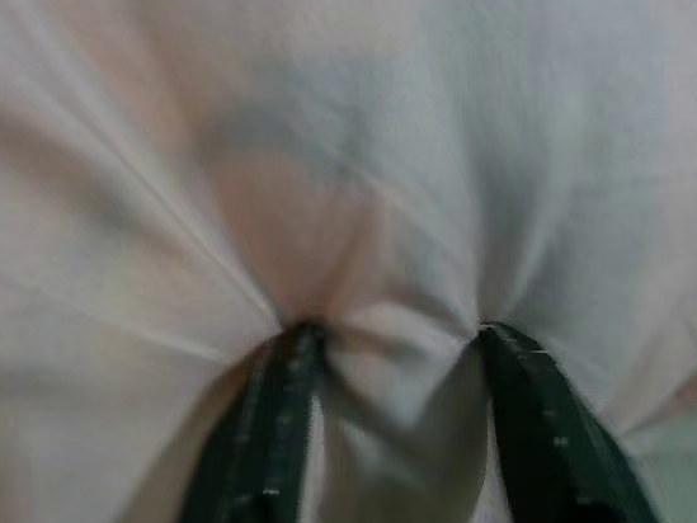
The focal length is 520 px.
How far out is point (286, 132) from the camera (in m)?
0.09

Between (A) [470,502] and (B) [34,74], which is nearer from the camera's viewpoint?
(B) [34,74]

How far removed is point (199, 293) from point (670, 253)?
0.312 feet

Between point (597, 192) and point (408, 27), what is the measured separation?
0.05 metres

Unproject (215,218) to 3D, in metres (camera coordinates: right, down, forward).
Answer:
(-0.024, -0.008, 0.093)

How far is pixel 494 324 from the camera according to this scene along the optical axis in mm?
103

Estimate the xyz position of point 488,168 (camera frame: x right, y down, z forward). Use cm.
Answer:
(2.5, -1.7, 9.0)

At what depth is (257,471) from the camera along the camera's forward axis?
2.89 inches

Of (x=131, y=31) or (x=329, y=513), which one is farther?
(x=329, y=513)

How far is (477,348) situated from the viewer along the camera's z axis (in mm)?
102

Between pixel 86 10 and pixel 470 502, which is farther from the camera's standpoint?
pixel 470 502

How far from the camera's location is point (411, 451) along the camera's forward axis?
4.13 inches

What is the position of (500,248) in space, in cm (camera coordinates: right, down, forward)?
(2.9, -0.3, 9.8)

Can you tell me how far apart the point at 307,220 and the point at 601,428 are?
6.0 centimetres

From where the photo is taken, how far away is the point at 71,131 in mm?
80

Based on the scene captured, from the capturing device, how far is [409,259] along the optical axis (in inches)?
3.63

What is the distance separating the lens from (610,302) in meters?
0.11

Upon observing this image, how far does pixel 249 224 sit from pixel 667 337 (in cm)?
9.8

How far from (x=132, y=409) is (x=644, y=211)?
0.10m

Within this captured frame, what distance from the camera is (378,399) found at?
0.10 metres

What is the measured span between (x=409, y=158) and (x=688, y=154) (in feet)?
0.19
